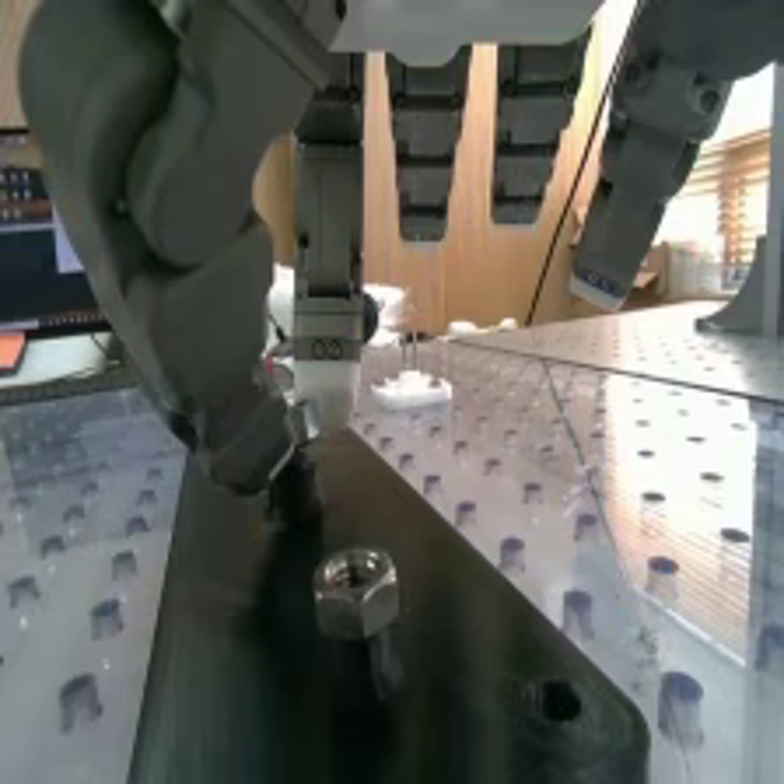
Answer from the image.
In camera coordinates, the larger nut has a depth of 7 cm.
